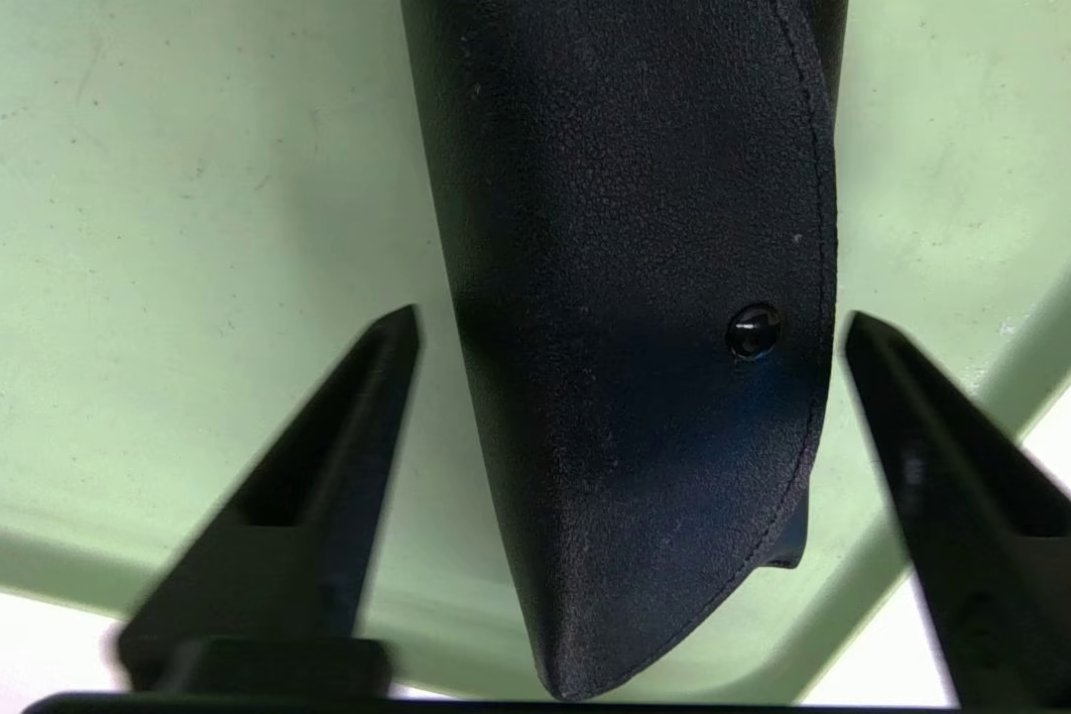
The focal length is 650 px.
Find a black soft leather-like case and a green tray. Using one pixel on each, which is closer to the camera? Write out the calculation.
Black soft leather-like case: at (629, 117), depth: about 8.9 cm
Green tray: at (187, 226), depth: about 13.1 cm
Compare the depths: 8.9 < 13.1
Closer: black soft leather-like case
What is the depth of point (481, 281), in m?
0.104
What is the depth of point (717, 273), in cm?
10.2
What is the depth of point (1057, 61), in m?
0.119
